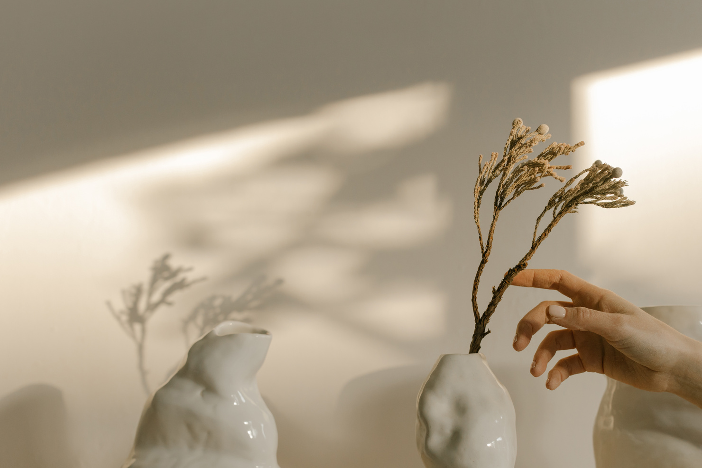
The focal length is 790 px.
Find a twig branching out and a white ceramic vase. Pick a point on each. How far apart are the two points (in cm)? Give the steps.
Twig branching out: pixel (525, 180), depth ≈ 74.7 cm
White ceramic vase: pixel (675, 446), depth ≈ 73.3 cm
Gap across the image ≈ 28.3 cm
Depth gap = 74.7 − 73.3 = 1.4 cm
Distance = √(gap across the image² + depth gap²) = √(28.3² + 1.4²) = 28.3 cm
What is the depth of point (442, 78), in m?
0.963
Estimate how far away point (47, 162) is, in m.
0.947
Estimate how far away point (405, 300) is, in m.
0.939
